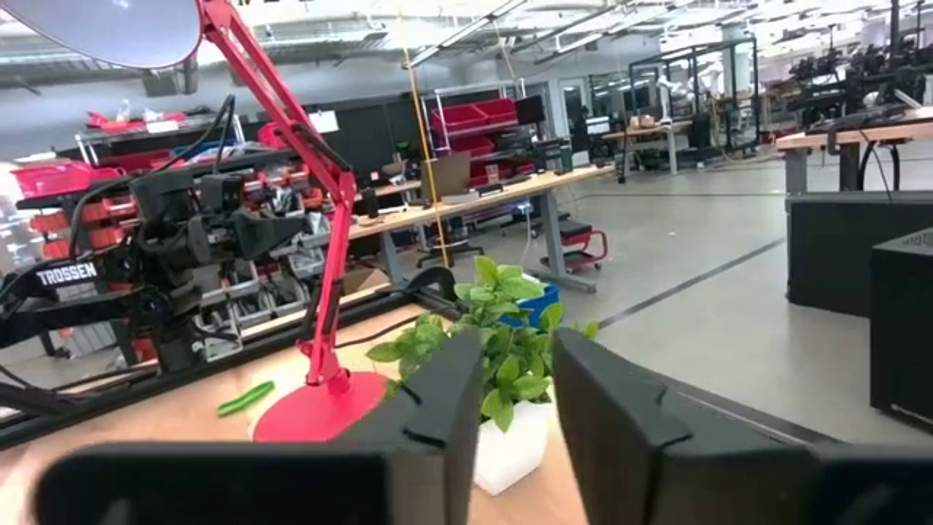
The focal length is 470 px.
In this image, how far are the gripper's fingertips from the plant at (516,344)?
Something like 197 millimetres.
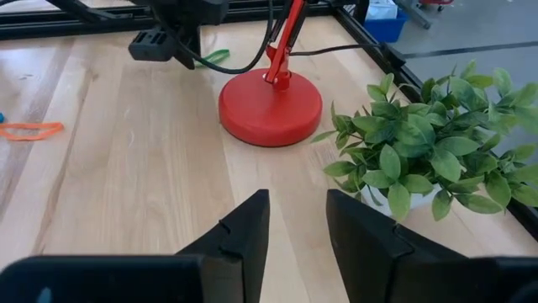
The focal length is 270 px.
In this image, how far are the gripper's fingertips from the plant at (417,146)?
Something like 127 millimetres.
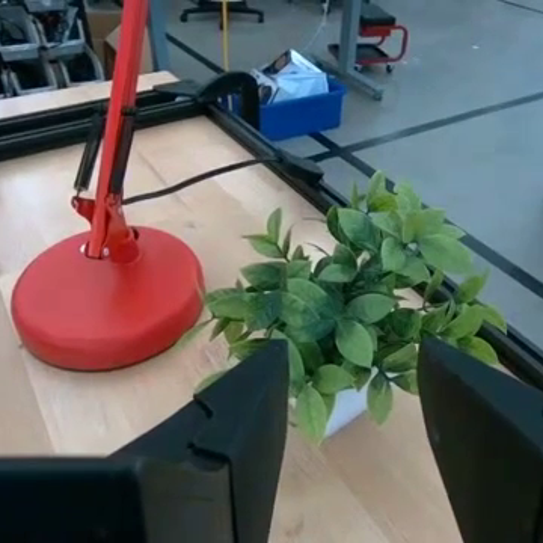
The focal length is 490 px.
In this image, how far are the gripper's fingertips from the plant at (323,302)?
Something like 111 millimetres.
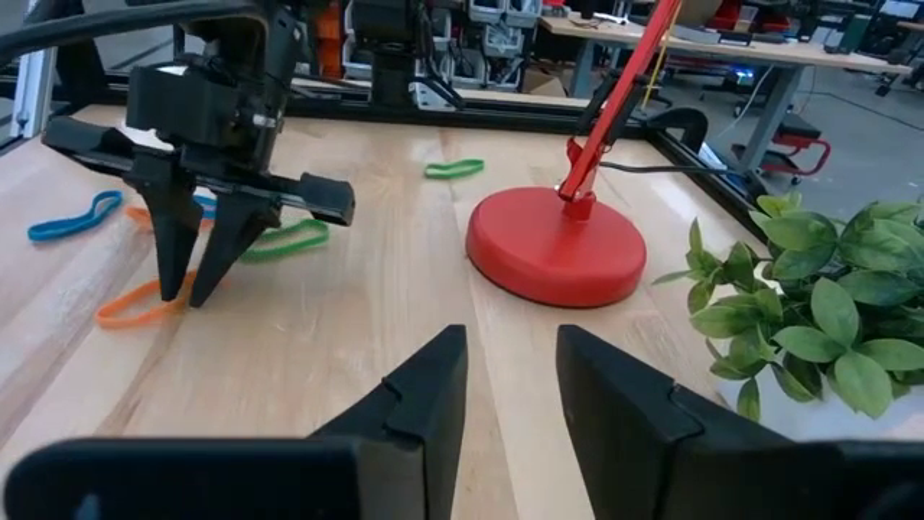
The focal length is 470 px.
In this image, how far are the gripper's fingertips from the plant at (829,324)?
Something like 153 millimetres.
